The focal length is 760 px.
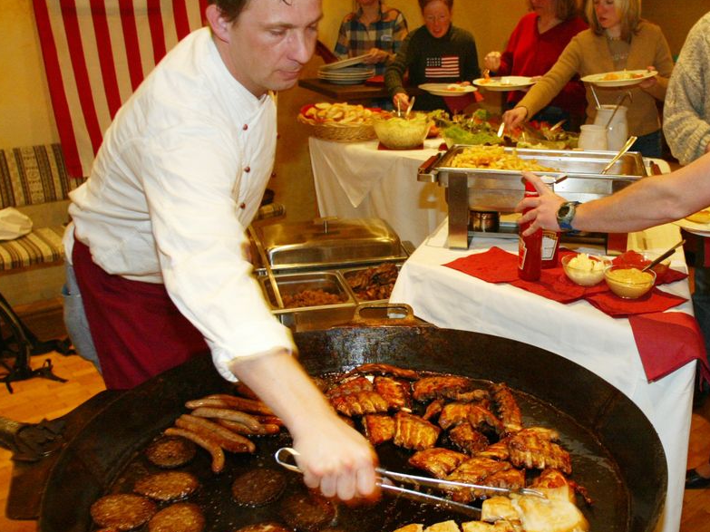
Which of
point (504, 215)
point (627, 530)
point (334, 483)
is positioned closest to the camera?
point (334, 483)

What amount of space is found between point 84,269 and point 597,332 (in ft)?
5.10

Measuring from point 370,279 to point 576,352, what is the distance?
120 cm

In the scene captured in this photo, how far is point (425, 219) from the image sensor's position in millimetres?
4283

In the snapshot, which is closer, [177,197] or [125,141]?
[177,197]

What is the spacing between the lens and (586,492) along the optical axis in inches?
65.4

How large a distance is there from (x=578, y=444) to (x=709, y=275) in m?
1.61

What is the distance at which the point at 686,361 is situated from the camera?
1982mm

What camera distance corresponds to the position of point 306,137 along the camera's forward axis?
6.97m

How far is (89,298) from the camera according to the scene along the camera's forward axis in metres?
2.42

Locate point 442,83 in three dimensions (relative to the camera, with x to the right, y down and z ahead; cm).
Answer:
(64, -132, 540)

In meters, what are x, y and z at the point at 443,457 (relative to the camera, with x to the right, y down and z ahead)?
(0.21, 0.44, 1.76)

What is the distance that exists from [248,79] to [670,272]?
1453 mm

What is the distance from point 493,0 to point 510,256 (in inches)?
241

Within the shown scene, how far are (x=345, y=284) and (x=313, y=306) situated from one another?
0.30 metres

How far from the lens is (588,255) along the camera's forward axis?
8.10ft

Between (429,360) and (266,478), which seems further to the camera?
(429,360)

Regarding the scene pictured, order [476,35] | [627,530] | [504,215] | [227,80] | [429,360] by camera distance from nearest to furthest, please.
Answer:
[627,530], [227,80], [429,360], [504,215], [476,35]

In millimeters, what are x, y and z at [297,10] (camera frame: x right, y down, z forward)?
(-123, -561, 1656)

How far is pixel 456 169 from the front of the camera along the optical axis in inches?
104

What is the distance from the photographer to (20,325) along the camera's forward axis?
461 centimetres

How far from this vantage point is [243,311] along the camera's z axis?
140cm

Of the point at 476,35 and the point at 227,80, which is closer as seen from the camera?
the point at 227,80
